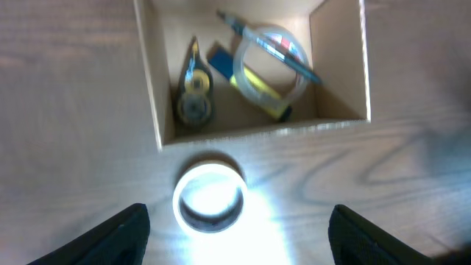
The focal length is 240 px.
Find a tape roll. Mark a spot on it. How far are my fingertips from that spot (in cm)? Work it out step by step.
Where the fingertips would meet: at (235, 217), depth ≈ 9.5 cm
Tape roll: at (211, 180), depth ≈ 30.5 cm
Ahead = object depth − fingertip depth = 30.5 − 9.5 = 21.0 cm
Right of the fingertips ≈ -3.2 cm
Down from the fingertips ≈ 2.7 cm
Straight-line distance = √(ahead² + right² + down²) = √(21.0² + (-3.2)² + 2.7²) = 21.4 cm
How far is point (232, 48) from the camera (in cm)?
29.1
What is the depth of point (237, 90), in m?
0.30
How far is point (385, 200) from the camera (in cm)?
34.1
